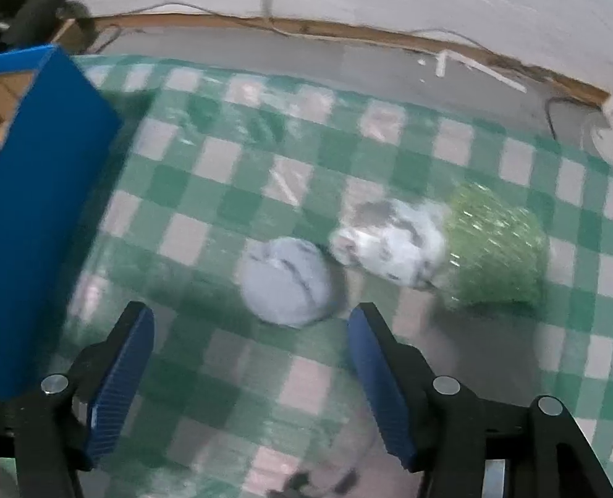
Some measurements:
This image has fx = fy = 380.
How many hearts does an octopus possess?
Three hearts.

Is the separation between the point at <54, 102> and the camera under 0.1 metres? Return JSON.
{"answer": false}

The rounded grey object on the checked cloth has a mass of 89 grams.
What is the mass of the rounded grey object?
The rounded grey object has a mass of 89 grams.

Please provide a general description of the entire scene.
The photograph looks down on a surface covered with a green and white checked cloth, on which lie a rounded grey object, a crumpled silvery object and a textured green item. Part of a blue, box-like object is visible at the left edge, and dark gripper fingers with bluish pads extend into the lower part of the view. A pale wall and some thin cables appear in the background.

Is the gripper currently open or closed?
It is open.

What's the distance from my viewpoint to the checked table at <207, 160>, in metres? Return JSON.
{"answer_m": 0.289}

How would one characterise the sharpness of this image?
Somewhat soft and grainy.

